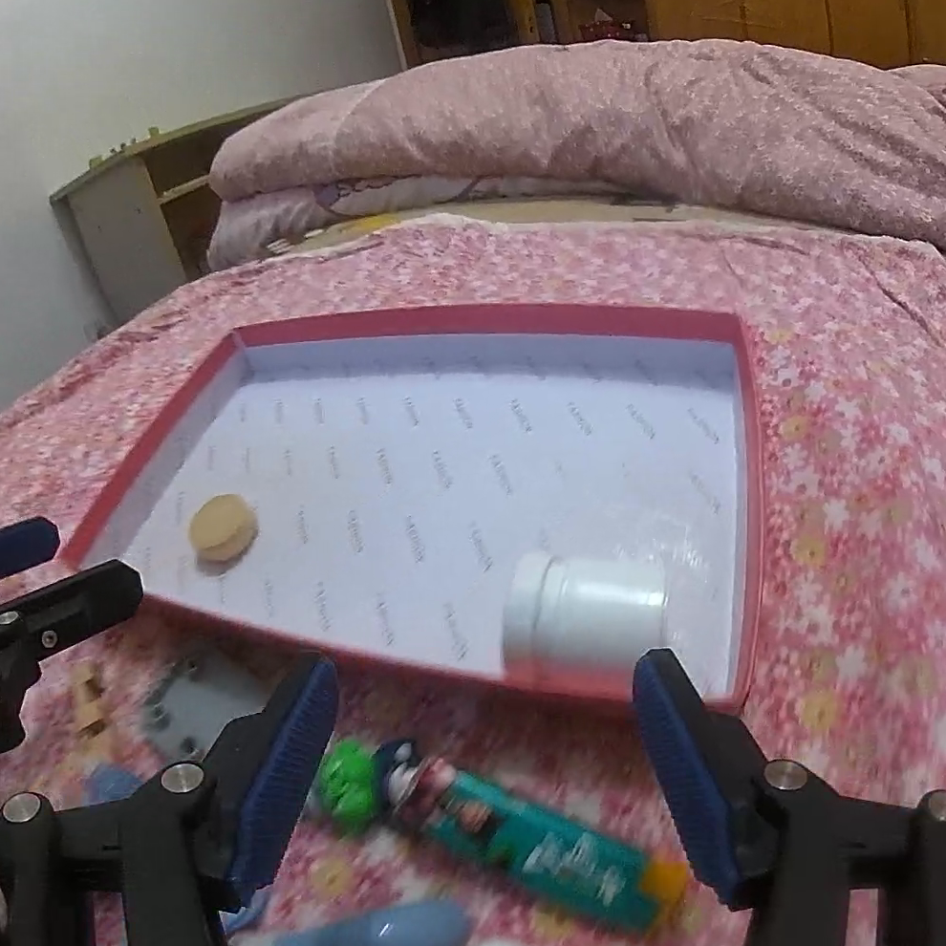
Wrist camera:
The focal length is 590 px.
Width across the white bottle, please. Answer in cm. Leave out the unit.
4.3
Compare the depth of the round gold ribbed disc and the white bottle; which is closer to the camera?
white bottle
